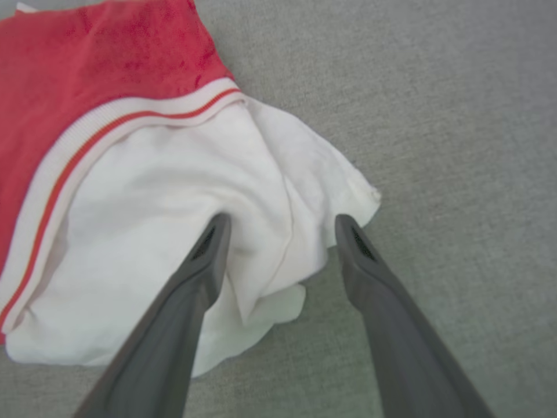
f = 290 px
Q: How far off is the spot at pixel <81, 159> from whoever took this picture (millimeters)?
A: 106
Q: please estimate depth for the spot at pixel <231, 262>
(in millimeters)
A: 112
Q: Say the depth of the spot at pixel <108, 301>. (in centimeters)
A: 11.0
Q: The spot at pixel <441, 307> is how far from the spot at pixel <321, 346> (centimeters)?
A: 5.1
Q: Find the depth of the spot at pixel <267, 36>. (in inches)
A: 6.3
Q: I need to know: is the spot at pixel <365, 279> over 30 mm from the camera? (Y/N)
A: Y.
